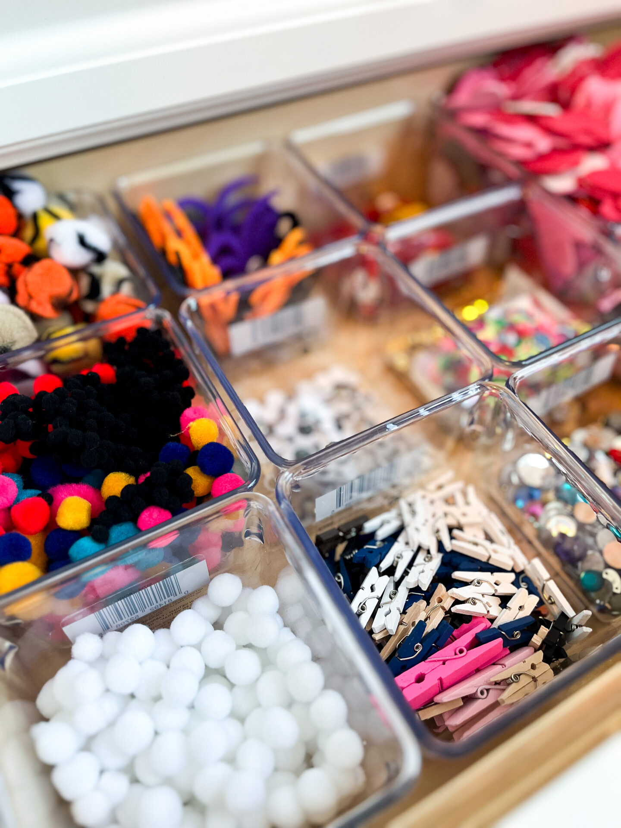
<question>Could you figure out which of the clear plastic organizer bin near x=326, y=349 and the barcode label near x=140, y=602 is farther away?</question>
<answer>clear plastic organizer bin</answer>
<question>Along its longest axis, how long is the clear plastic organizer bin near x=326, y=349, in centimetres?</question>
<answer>9.7</answer>
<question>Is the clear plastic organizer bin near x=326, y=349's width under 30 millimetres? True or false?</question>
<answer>false</answer>
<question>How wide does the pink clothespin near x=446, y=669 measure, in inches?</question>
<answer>0.3</answer>
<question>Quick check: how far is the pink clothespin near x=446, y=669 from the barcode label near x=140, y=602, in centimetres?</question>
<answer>7.9</answer>
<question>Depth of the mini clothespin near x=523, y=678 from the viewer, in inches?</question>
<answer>8.8</answer>
